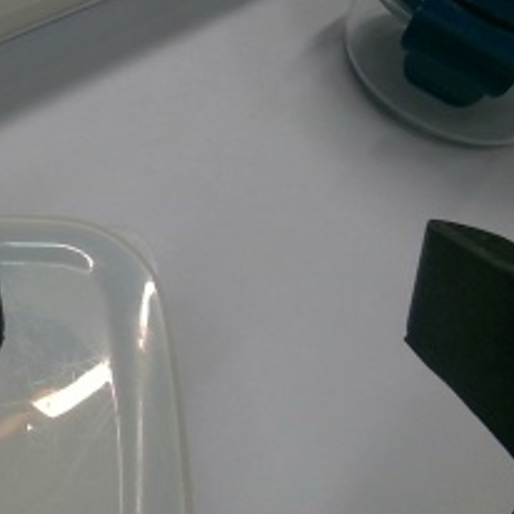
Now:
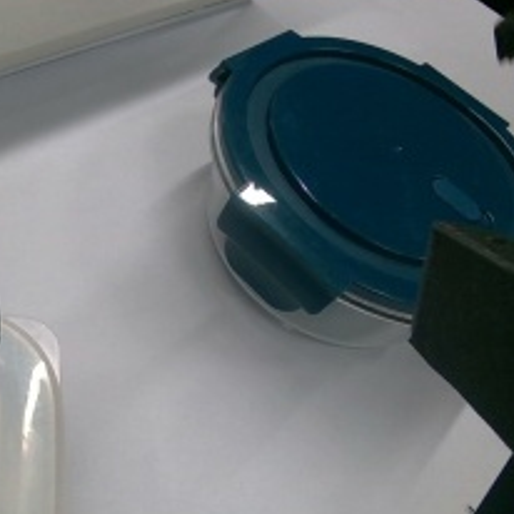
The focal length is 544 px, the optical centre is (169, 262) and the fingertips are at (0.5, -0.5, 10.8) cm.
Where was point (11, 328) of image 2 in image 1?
[114, 237]
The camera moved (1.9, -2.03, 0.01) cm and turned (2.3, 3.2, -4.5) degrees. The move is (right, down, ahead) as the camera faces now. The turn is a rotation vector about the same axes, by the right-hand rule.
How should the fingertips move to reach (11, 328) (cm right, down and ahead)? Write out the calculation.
In image 1: (114, 237)
Lens distortion: small
Without the rotation = (114, 237) rotated by (-2.3, -3.2, 4.5) degrees = (85, 253)
Shift in y = 253 - 328 = -75 px
Pixels from centre = 253 - 262 = -9 px
Depth = (focal length * move down - pixels from centre * move ahead) / shift = (544 * (-2.03) - (-9) * 0.01) / (-75) = (-1104.32 - (-0.09)) / (-75) = -1104.23 / (-75) = 14.7 cm
Right of the camera = (x - centre x) * depth / focal length = (11 - 169) * 14.7 / 544 = -4.3 cm
Down from the camera = (y - centre y) * depth / focal length = (328 - 262) * 14.7 / 544 = 1.8 cm
From the fingertips = (right, down, depth) - fingertips = (-4.3, 1.8, 14.7) - (0.5, -0.5, 10.8) = (-4.8, 2.3, 3.9) cm
Would closing now pinch that exact spot? no
